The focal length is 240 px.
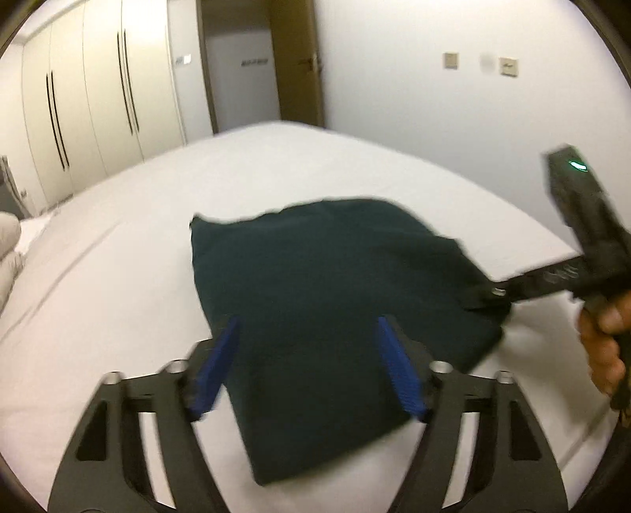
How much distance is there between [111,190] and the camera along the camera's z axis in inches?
30.22

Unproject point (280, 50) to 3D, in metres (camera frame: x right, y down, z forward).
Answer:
(-0.325, -2.363, 2.032)

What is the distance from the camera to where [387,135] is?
159.5 centimetres

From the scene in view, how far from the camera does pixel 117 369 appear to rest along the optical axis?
0.619 ft

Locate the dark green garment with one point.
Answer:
(331,316)

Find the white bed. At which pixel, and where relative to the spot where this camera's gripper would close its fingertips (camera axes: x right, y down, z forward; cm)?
(118, 257), offset (-36.0, -3.3, 22.6)

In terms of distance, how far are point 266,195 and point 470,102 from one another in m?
1.25

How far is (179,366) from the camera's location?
69 mm

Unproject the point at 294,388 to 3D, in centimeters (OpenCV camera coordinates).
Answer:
(-1.0, 8.5, 14.0)

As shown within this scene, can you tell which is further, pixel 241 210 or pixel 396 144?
pixel 396 144

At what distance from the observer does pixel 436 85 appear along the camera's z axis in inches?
39.83

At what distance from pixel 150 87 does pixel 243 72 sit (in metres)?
1.76

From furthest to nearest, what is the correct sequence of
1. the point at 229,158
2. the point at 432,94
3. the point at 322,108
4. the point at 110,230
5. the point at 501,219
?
the point at 322,108
the point at 432,94
the point at 229,158
the point at 110,230
the point at 501,219

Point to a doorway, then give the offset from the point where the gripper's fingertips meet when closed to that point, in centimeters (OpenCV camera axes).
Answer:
(245, 67), offset (-90.8, -270.0, 245.5)

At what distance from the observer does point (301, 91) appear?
2.17 meters

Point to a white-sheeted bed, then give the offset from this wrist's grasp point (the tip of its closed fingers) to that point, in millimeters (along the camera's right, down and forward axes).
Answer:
(118, 276), offset (-318, 0, 183)

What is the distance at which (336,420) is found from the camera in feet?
0.41

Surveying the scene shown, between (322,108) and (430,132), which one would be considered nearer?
(430,132)

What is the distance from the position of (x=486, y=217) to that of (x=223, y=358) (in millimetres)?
425

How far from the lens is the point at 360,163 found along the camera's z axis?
0.54 meters

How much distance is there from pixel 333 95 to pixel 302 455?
241.1cm
